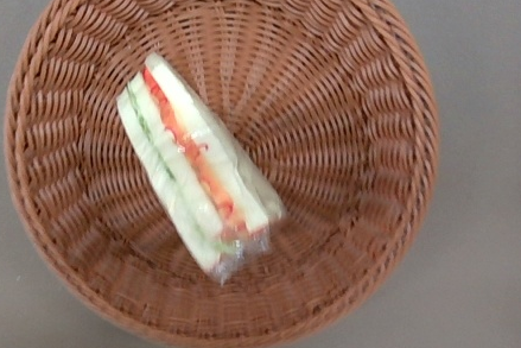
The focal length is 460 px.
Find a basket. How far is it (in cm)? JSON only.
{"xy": [279, 32], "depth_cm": 32.0}
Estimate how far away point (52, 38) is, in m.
0.283
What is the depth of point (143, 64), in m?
0.327
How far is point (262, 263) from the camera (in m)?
0.385
